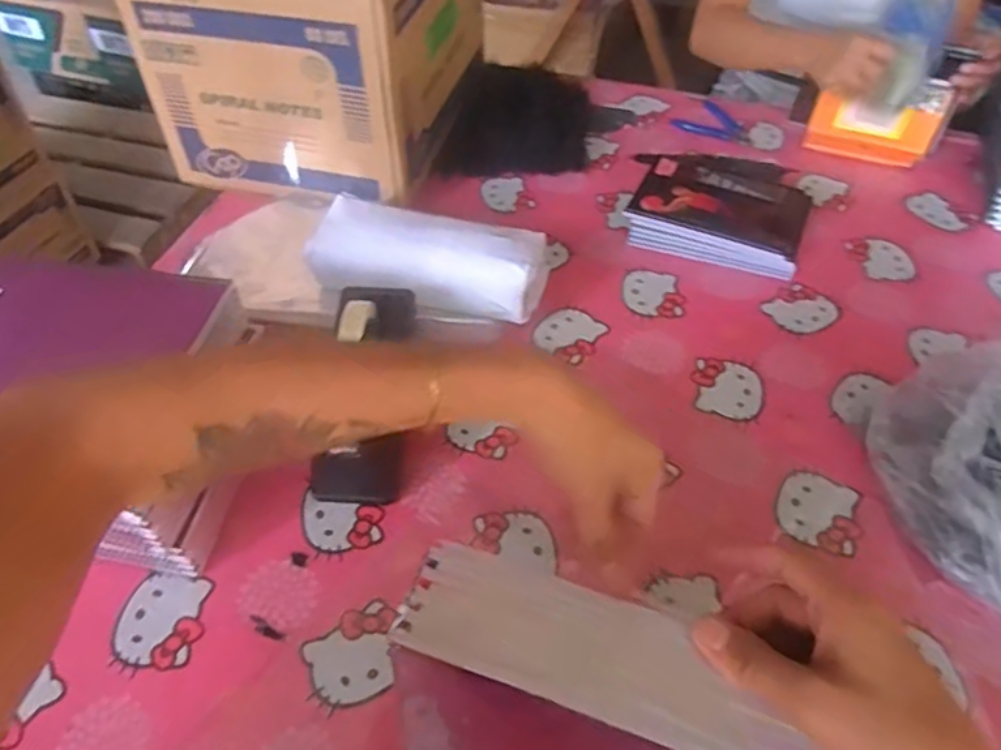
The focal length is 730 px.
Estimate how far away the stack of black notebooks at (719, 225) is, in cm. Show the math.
Opposite edges: (634, 191), (804, 230)
Actual size ~ 22.4 cm
Size in the image = sqrt((804 - 634)**2 + (230 - 191)**2) = 174 px
Depth = focal length * actual size / size in the image = 730 * 22.4 / 174 = 94.0 cm
